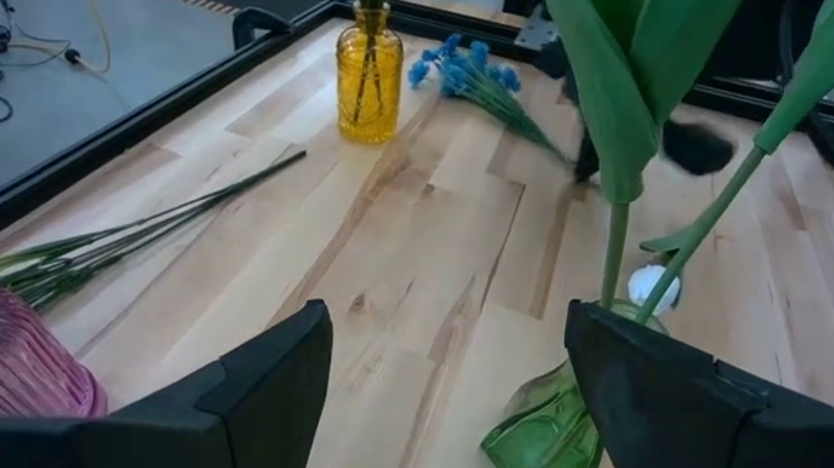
1. Tell me how far into the scene the thin green stem at pixel (739,177) sits, measured from the camera. Report lengths in mm. Roughly is fine. Answer in JSON.
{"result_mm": 168}
2. So is the thin green stem at pixel (739,177) left of the fingers, or right of them? Answer in JSON.
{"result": "right"}
3. How far is the yellow vase at pixel (370,47) from the end effector fingertips in mm? Roughly is fine. Answer in JSON.
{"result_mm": 375}
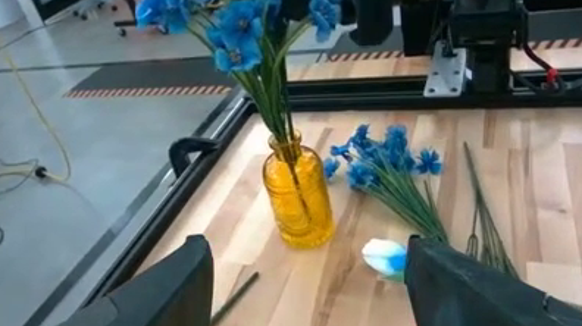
4. Tell me how far into the scene the yellow vase sits, measured from the camera. Report lengths in mm. Roughly is fine. Answer in JSON.
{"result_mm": 482}
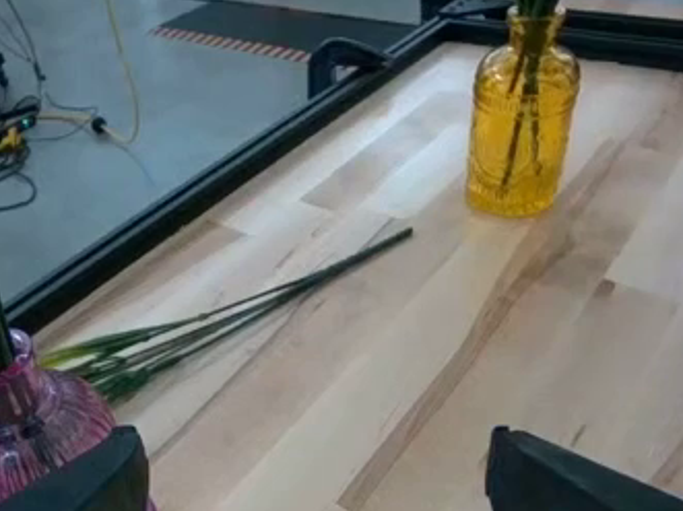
5. Tell me how far into the scene the vase at pixel (529,73) sits, measured from the camera. Report lengths in mm. Roughly is fine. Answer in JSON.
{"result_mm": 410}
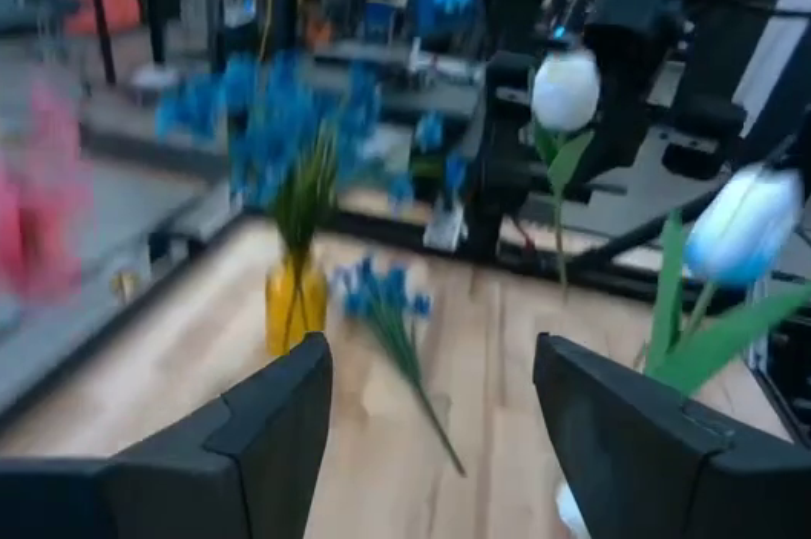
6. Tell me how far into the scene the yellow vase sits, measured from the camera. Report lengths in mm. Roughly is fine. Answer in JSON.
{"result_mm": 498}
